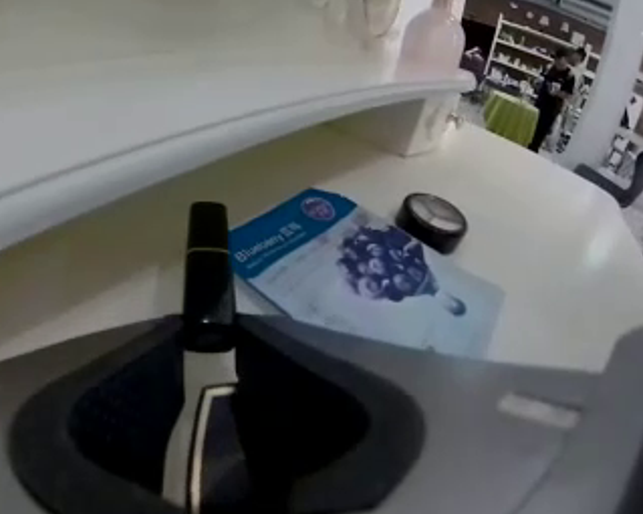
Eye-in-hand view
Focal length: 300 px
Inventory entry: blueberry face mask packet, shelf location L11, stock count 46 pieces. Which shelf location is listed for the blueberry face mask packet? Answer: The listed shelf location is L11.
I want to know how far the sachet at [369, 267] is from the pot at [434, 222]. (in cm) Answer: 6.4
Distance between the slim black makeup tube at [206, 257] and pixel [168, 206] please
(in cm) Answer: 8.8
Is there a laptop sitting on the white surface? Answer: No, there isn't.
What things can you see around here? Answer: There is a blue packet with berries on it, a black tube, a small round dark container, a pinkish bottle, and a person and shelves in the background.
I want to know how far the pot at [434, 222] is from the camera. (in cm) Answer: 22.3
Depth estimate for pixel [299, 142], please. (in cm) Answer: 30.6
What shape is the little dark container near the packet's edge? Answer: It is round, like a short disc.
